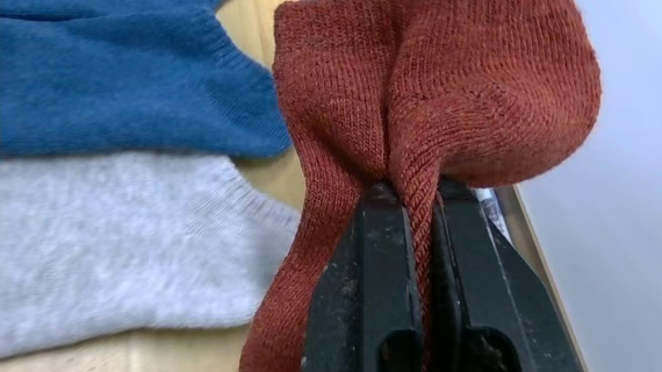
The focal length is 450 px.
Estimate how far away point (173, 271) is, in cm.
18.7
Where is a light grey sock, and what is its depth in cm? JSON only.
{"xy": [130, 240], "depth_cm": 18.7}
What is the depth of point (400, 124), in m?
0.094
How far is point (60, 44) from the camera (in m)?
0.218
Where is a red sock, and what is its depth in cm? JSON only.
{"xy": [462, 77], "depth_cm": 9.7}
